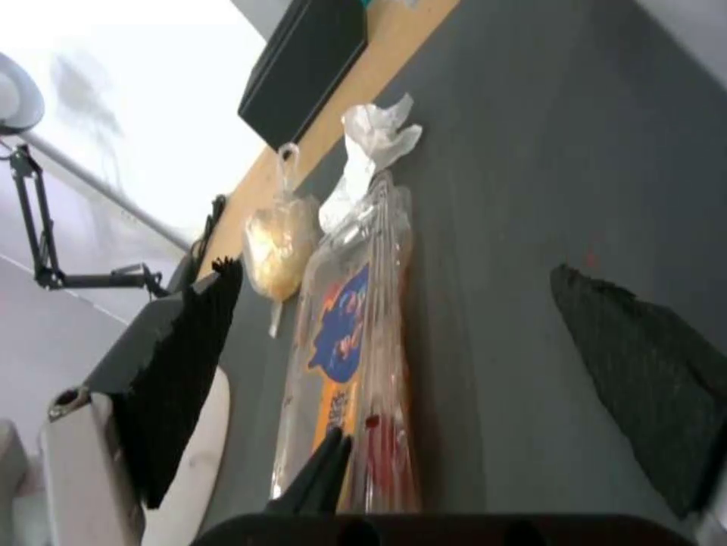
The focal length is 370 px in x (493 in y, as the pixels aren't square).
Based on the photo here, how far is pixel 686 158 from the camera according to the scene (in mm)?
154

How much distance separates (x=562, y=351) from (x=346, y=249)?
0.513ft

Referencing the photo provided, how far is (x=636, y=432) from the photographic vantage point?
9.2 cm

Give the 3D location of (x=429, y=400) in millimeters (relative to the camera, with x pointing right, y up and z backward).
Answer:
(36, -54, -204)

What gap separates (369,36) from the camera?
0.568m

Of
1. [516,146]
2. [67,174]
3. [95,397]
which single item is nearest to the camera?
[95,397]

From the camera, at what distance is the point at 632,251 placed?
15.5cm

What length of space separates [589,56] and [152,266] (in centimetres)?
107.7

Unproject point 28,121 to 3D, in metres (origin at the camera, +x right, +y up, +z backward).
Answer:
(-0.561, 0.185, -0.608)

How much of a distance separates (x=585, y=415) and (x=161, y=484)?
14.7 centimetres

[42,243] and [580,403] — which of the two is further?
[42,243]

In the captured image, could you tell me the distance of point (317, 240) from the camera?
1.189 ft

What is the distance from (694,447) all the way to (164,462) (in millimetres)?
113

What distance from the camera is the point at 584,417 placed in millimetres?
144

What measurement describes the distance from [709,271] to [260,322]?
0.394 meters

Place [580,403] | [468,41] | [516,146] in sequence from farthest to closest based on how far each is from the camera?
[468,41], [516,146], [580,403]

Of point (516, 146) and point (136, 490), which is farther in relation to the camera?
point (516, 146)

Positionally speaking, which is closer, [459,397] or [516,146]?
[459,397]

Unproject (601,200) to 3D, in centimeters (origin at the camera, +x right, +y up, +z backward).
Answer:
(11.3, 2.5, -17.4)

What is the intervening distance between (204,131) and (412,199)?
2.173 ft

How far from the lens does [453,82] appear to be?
31.2 cm

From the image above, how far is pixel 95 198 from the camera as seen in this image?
887 millimetres

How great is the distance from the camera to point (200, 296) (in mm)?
100
